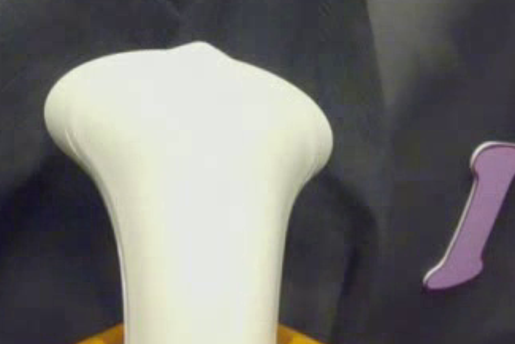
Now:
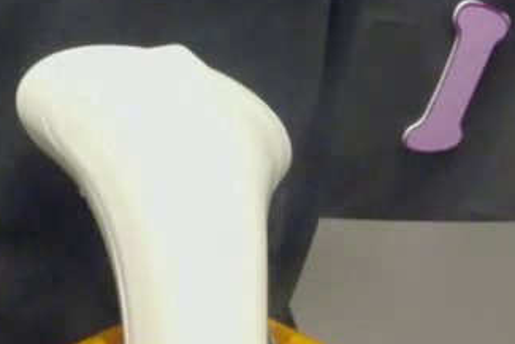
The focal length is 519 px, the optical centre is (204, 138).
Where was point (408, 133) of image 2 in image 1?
[428, 277]
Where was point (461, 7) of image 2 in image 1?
[479, 151]
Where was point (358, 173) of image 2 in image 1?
[387, 322]
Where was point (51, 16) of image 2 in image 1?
out of view
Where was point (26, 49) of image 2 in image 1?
out of view
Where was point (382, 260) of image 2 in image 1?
out of view
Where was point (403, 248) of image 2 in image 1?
out of view
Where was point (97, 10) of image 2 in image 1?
out of view
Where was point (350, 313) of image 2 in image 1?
out of view
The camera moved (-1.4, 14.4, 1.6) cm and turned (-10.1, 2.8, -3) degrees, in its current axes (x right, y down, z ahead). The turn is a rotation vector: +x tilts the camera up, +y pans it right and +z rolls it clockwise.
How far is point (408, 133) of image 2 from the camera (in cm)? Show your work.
Same point in image 1: (428, 277)
Lens distortion: too large to triangulate
Estimated depth: about 78.3 cm
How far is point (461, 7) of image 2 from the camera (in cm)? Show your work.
Same point in image 1: (479, 151)
Lens distortion: too large to triangulate
Estimated depth: about 71.0 cm
